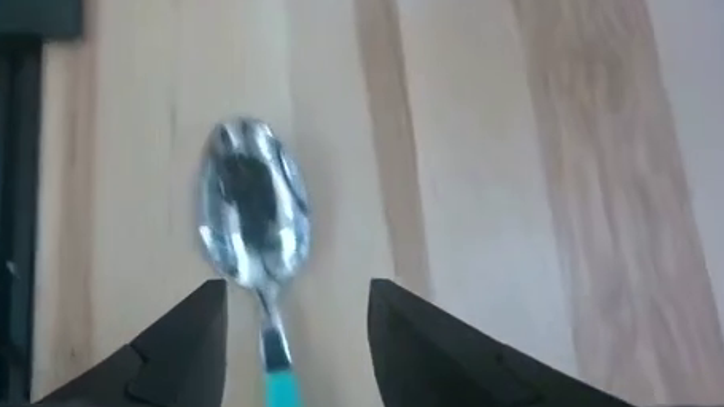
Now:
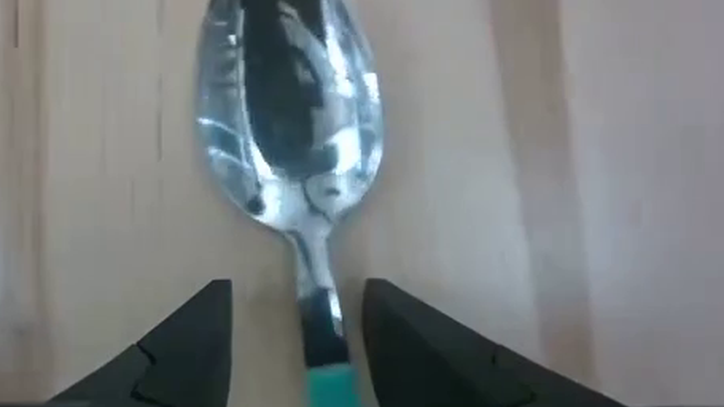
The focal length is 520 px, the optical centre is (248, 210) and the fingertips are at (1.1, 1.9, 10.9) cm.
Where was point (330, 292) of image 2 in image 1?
[280, 330]
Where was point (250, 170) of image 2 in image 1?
[230, 250]
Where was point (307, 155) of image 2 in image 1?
[265, 242]
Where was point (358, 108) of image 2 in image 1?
[294, 217]
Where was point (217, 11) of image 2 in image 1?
[211, 154]
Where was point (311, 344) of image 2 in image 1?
[269, 359]
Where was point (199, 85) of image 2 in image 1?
[196, 196]
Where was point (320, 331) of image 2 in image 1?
[275, 351]
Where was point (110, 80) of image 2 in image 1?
[139, 190]
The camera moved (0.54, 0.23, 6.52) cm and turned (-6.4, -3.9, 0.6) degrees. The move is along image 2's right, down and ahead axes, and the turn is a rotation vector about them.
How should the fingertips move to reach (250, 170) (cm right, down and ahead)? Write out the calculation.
Match in image 1: (230, 250)
Lens distortion: small
Without the rotation = (230, 250) rotated by (6.4, 3.9, -0.6) degrees = (266, 192)
Shift in y = 192 - 170 = 22 px
Pixels from centre = 192 - 210 = -18 px
Depth = (focal length * move down - pixels from centre * move ahead) / shift = (520 * 0.23 - (-18) * 6.52) / 22 = (119.6 - (-117.36)) / 22 = 236.96 / 22 = 10.8 cm
Right of the camera = (x - centre x) * depth / focal length = (250 - 248) * 10.8 / 520 = 0.0 cm
Down from the camera = (y - centre y) * depth / focal length = (170 - 210) * 10.8 / 520 = -0.8 cm
From the fingertips = (right, down, depth) - fingertips = (0.0, -0.8, 10.8) - (1.1, 1.9, 10.9) = (-1.1, -2.7, -0.1) cm
Between the fingers? no
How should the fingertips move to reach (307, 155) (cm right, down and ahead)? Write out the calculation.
Match in image 1: (265, 242)
Lens distortion: small
Without the rotation = (265, 242) rotated by (6.4, 3.9, -0.6) degrees = (301, 183)
Shift in y = 183 - 155 = 28 px
Pixels from centre = 183 - 210 = -27 px
Depth = (focal length * move down - pixels from centre * move ahead) / shift = (520 * 0.23 - (-27) * 6.52) / 28 = (119.6 - (-176.04)) / 28 = 295.64 / 28 = 10.6 cm
Right of the camera = (x - centre x) * depth / focal length = (307 - 248) * 10.6 / 520 = 1.2 cm
Down from the camera = (y - centre y) * depth / focal length = (155 - 210) * 10.6 / 520 = -1.1 cm
From the fingertips = (right, down, depth) - fingertips = (1.2, -1.1, 10.6) - (1.1, 1.9, 10.9) = (0.1, -3.0, -0.3) cm
Between the fingers? no
